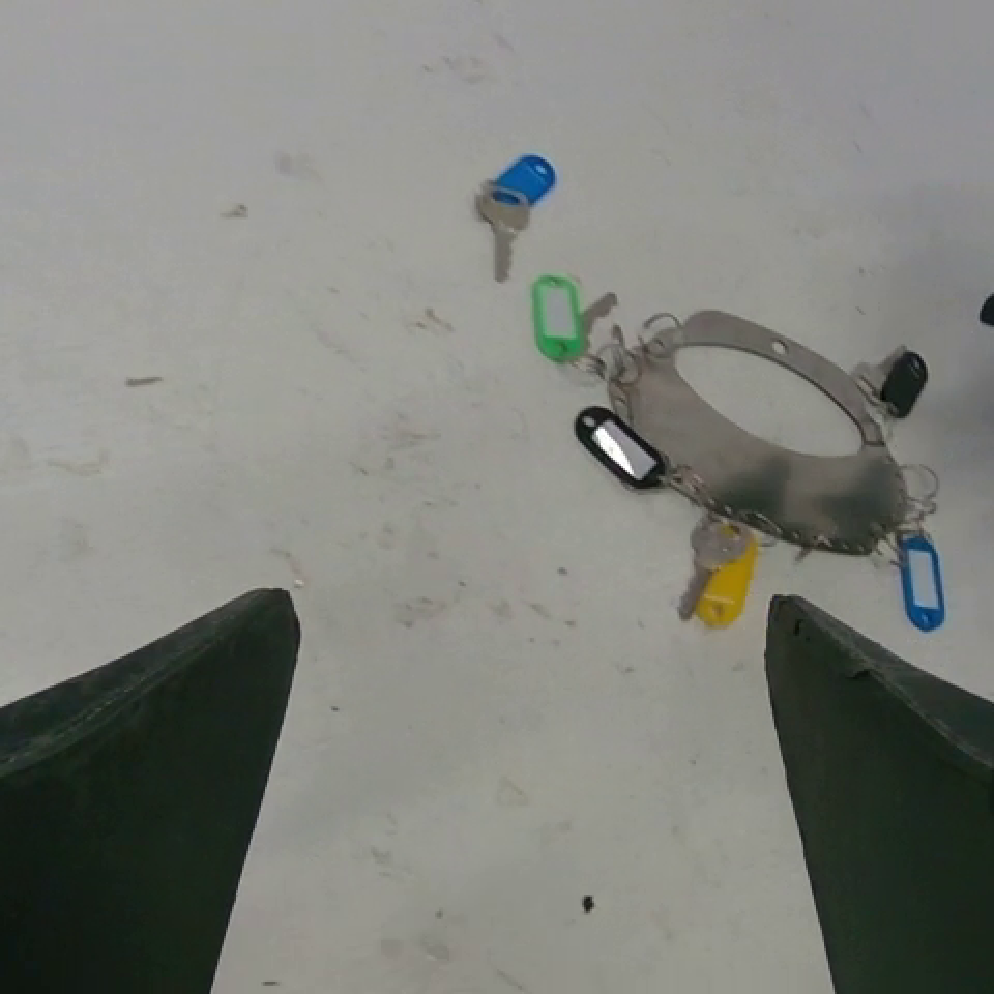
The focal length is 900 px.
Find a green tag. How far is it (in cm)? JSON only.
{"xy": [560, 332], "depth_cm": 42.8}
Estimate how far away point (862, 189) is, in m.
0.55
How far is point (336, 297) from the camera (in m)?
0.39
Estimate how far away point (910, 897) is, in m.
0.09
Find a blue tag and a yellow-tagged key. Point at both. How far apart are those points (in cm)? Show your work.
Blue tag: at (920, 560), depth ≈ 45.8 cm
Yellow-tagged key: at (725, 595), depth ≈ 40.2 cm
Offset across the image ≈ 11.1 cm
Depth offset = 45.8 - 40.2 = 5.6 cm
Total distance = √(offset across the image² + depth offset²) = √(11.1² + 5.6²) = 12.4 cm
